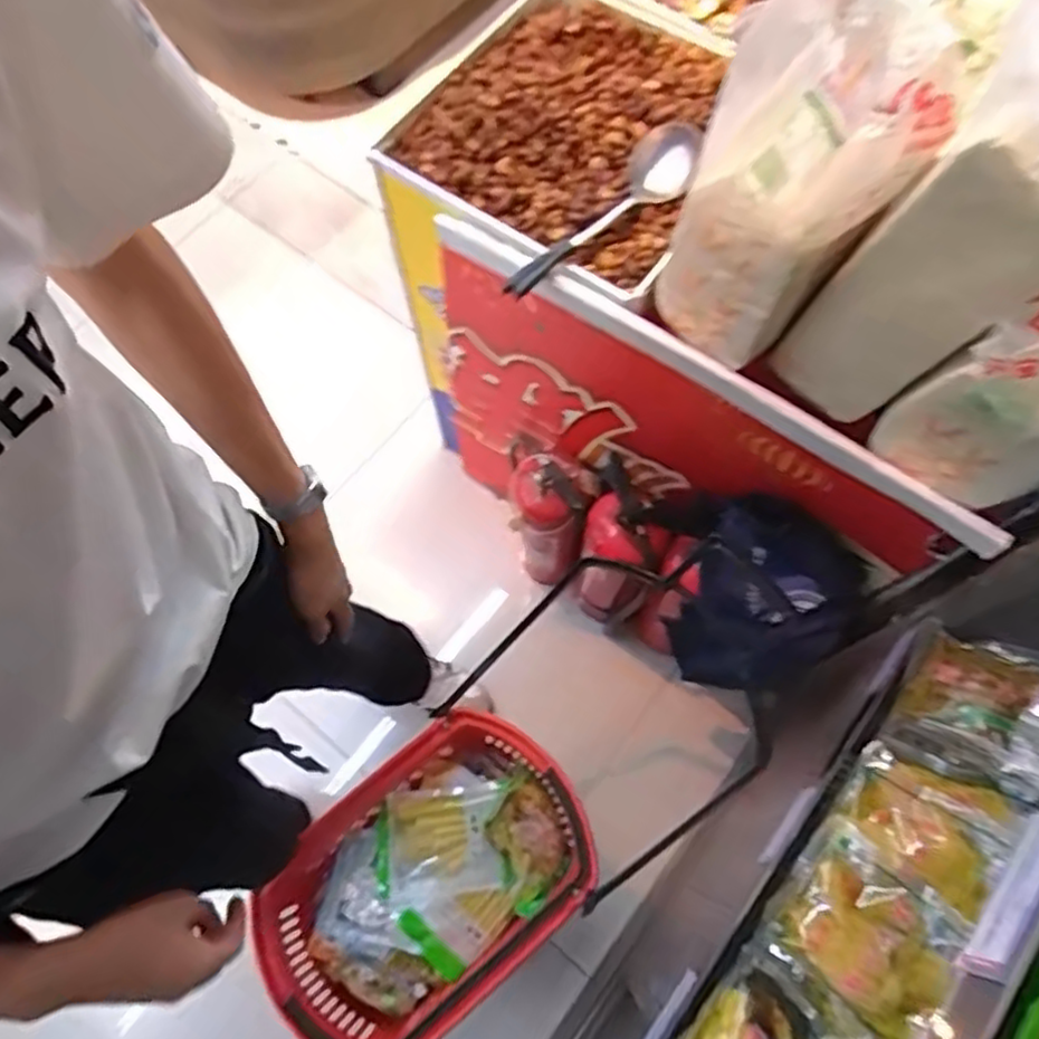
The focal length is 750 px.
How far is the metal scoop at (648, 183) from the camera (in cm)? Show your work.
Endpoints: (685, 122), (518, 298)
True size ≈ 29.3 cm
Size in pixels = √((685 − 518)² + (298 − 122)²) = 243 px
Depth = focal length × true size ÷ size in pixels = 750 × 29.3 ÷ 243 = 90.4 cm
